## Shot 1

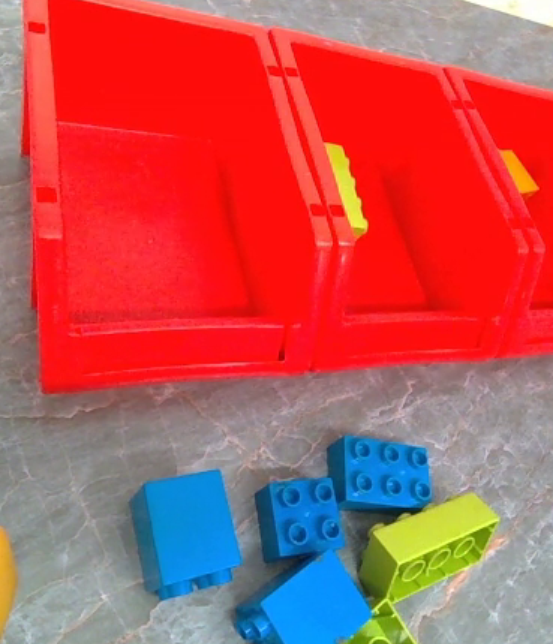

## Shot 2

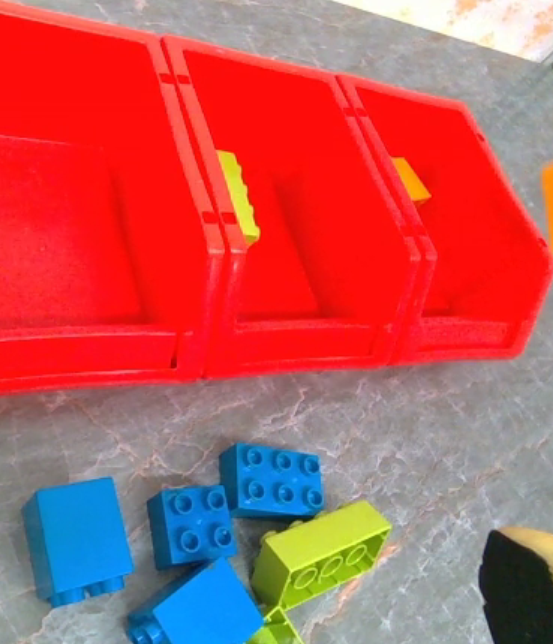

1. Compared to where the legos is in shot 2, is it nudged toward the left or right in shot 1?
right
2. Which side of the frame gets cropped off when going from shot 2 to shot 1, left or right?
right
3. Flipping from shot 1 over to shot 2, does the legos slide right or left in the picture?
left
